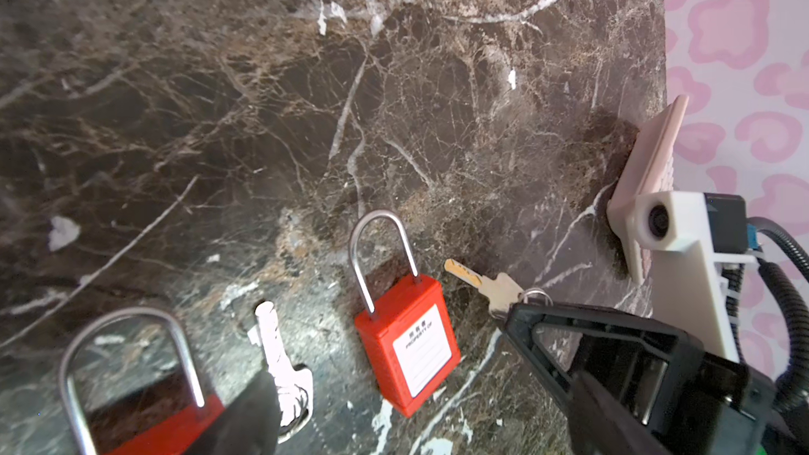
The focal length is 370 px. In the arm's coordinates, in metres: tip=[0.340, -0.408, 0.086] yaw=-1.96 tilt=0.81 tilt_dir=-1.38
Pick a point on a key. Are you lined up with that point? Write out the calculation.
Key: pixel (293, 379)
Going straight down, the gripper lands at: (293, 310)
Gap right in the picture ~ -0.001 m
Gap up in the picture ~ -0.026 m
Picture right, in the arm's axes = (cos(yaw), sin(yaw)) = (cos(-1.96), sin(-1.96)) = (-0.379, -0.925)
Picture up, in the arm's axes = (-sin(yaw), cos(yaw)) = (0.925, -0.379)
Move = gap right * picture right + gap up * picture up = -0.001 * (-0.379, -0.925) + (-0.026) * (0.925, -0.379) = (-0.024, 0.011) m
Goal = tip + move = (0.340, -0.408) + (-0.024, 0.011) = (0.316, -0.397) m
Length of the move = sqrt((-0.024)**2 + 0.011**2) = 0.026 m
Lined up (within 0.02 m)? 0.026 >= 0.02, so no
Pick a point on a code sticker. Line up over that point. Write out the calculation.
Code sticker: pixel (421, 346)
Going straight down, the gripper lands at: (293, 310)
Gap right in the picture ~ 0.051 m
Gap up in the picture ~ -0.024 m
Picture right, in the arm's axes = (cos(yaw), sin(yaw)) = (cos(-1.96), sin(-1.96)) = (-0.379, -0.925)
Picture up, in the arm's axes = (-sin(yaw), cos(yaw)) = (0.925, -0.379)
Move = gap right * picture right + gap up * picture up = 0.051 * (-0.379, -0.925) + (-0.024) * (0.925, -0.379) = (-0.042, -0.038) m
Goal = tip + move = (0.340, -0.408) + (-0.042, -0.038) = (0.298, -0.446) m
Length of the move = sqrt((-0.042)**2 + (-0.038)**2) = 0.057 m
Lined up before the move (within 0.02 m)? 0.057 >= 0.02, so no
